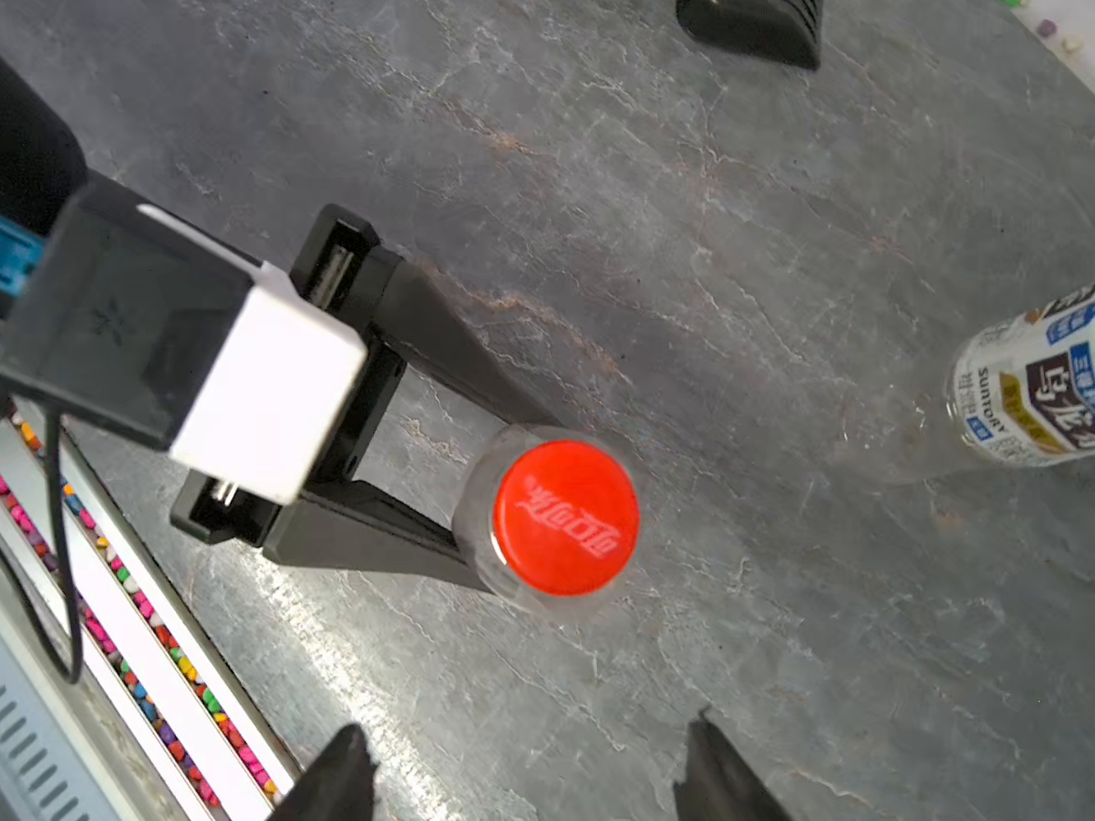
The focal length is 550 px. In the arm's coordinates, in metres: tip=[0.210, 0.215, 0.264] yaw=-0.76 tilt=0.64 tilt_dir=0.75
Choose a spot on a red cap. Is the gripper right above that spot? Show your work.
Red cap: pixel (564, 518)
Where the gripper would land: (506, 610)
Gap right in the image: about 0.008 m
Gap up in the image: about 0.039 m
Image right, in the arm's axes = (cos(yaw), sin(yaw)) = (cos(-0.76), sin(-0.76)) = (0.725, -0.689)
Image up, in the arm's axes = (-sin(yaw), cos(yaw)) = (0.689, 0.725)
Move = gap right * image right + gap up * image up = 0.008 * (0.725, -0.689) + 0.039 * (0.689, 0.725) = (0.033, 0.023) m
New position = tip + move = (0.210, 0.215) + (0.033, 0.023) = (0.243, 0.238) m
Length of the move = sqrt(0.033^2 + 0.023^2) = 0.040 m
Lined up (within 0.02 m)? 0.040 >= 0.02, so no
